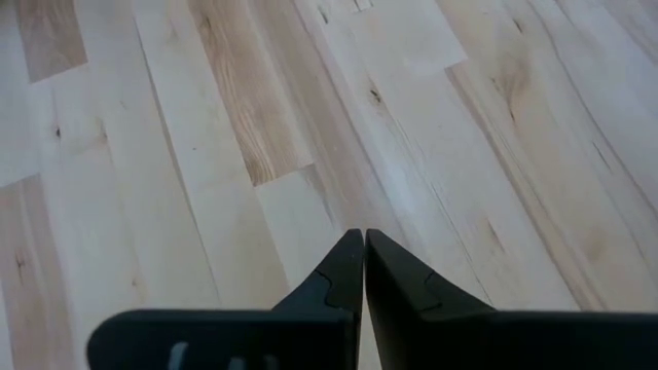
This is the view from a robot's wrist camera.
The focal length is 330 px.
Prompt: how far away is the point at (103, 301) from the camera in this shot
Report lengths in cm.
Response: 21.0 cm

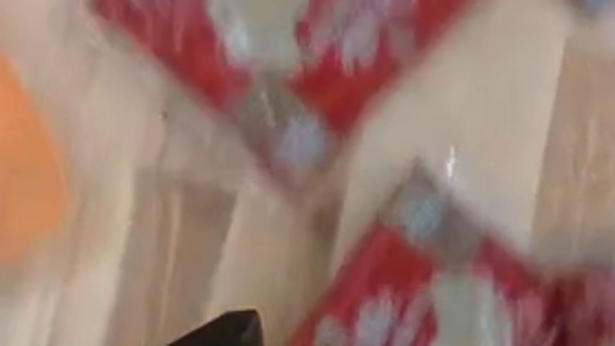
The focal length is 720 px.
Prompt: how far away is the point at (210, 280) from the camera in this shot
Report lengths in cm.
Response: 30.6 cm

